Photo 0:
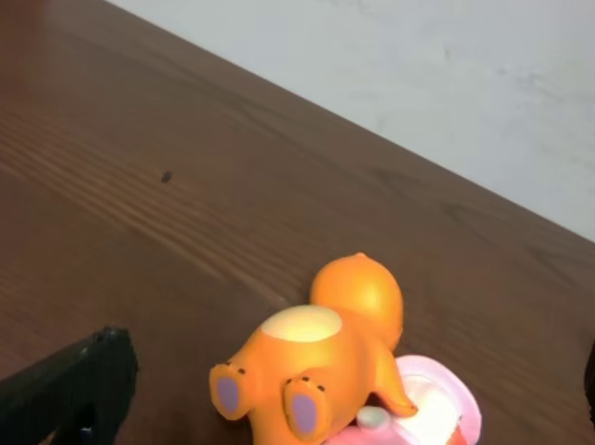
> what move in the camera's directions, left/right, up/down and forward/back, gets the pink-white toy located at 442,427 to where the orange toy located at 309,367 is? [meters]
0.064m to the left / 0.039m up / 0.024m back.
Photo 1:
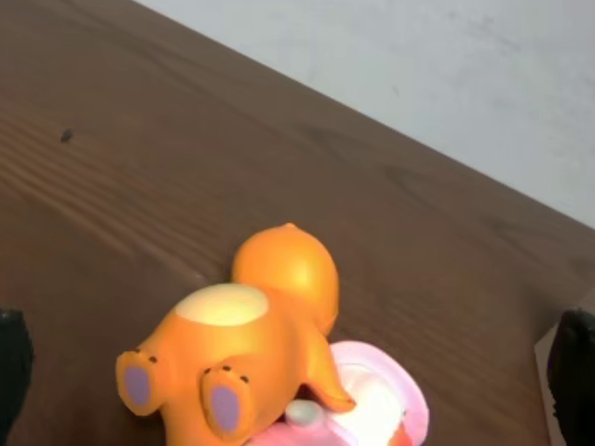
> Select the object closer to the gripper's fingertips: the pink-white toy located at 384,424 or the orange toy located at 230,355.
The orange toy.
